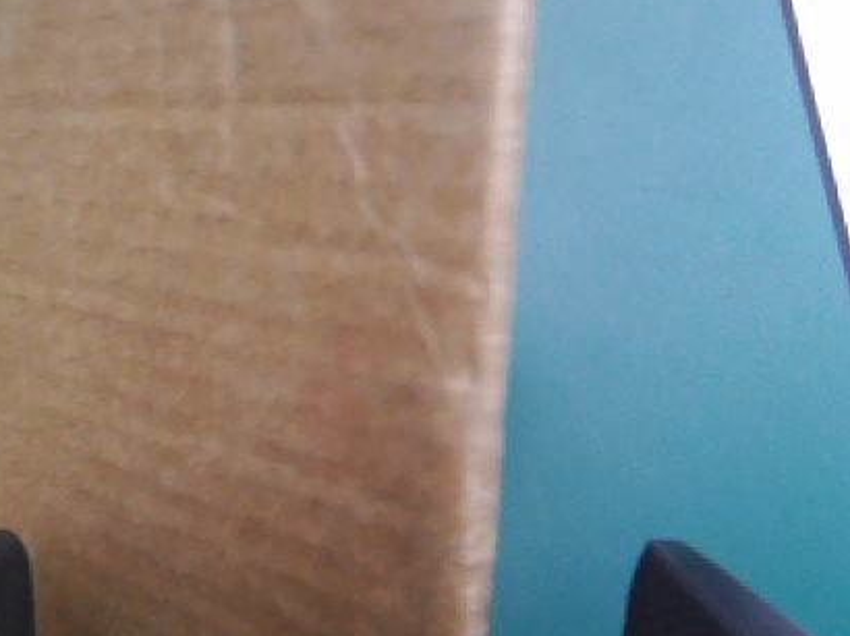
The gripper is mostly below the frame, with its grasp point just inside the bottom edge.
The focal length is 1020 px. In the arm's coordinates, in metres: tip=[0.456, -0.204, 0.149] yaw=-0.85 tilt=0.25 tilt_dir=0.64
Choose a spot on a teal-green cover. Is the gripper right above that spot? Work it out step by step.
Teal-green cover: pixel (645, 206)
Where the gripper would land: (316, 467)
Error right in the image: about 0.060 m
Error up in the image: about 0.051 m
Image right, in the arm's axes = (cos(yaw), sin(yaw)) = (cos(-0.85), sin(-0.85)) = (0.660, -0.751)
Image up, in the arm's axes = (-sin(yaw), cos(yaw)) = (0.751, 0.660)
Move = error right * image right + error up * image up = 0.060 * (0.660, -0.751) + 0.051 * (0.751, 0.660) = (0.078, -0.011) m
New position = tip + move = (0.456, -0.204) + (0.078, -0.011) = (0.534, -0.215) m
Length of the move = sqrt(0.078^2 + (-0.011)^2) = 0.079 m
Lined up (within 0.02 m)? 0.079 >= 0.02, so no
